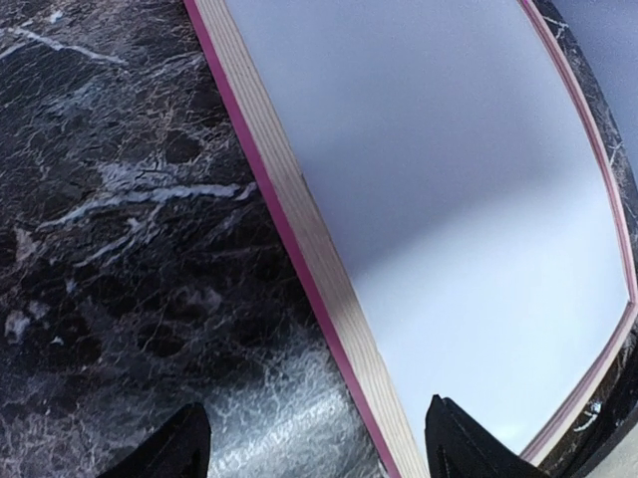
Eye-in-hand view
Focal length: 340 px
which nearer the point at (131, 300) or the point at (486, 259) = the point at (131, 300)
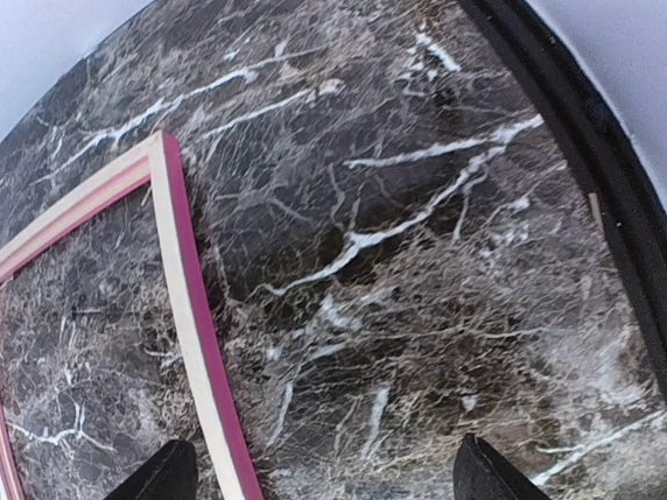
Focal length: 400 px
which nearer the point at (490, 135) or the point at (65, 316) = the point at (490, 135)
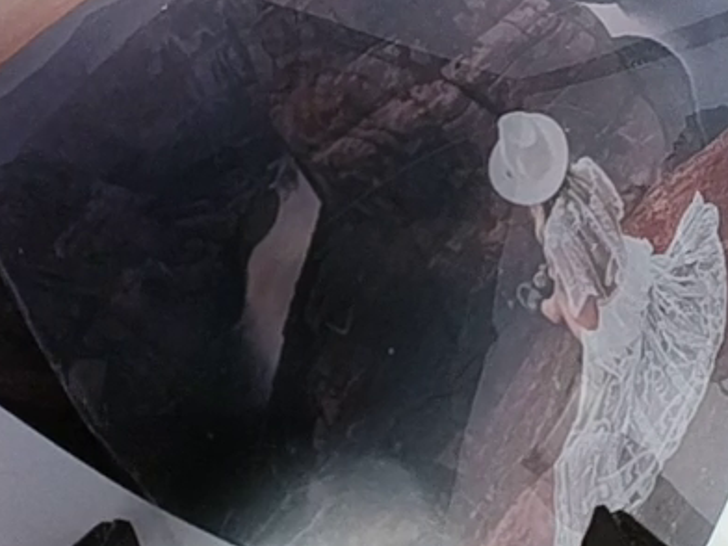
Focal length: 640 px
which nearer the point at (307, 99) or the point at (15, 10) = the point at (15, 10)
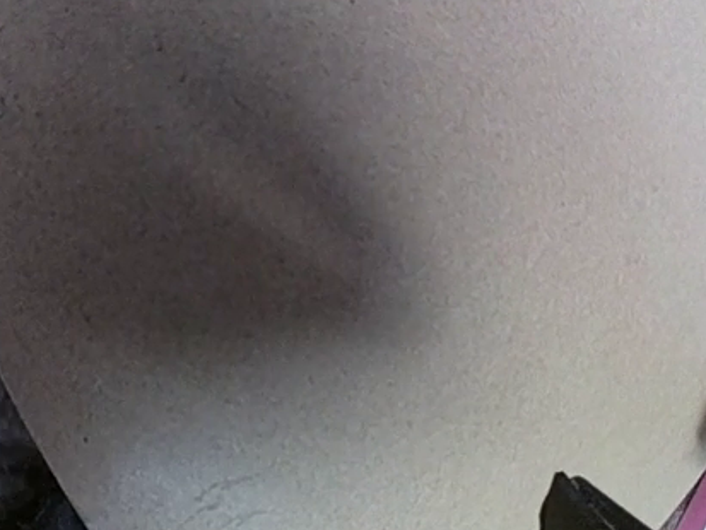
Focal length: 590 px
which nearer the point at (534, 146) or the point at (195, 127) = the point at (195, 127)
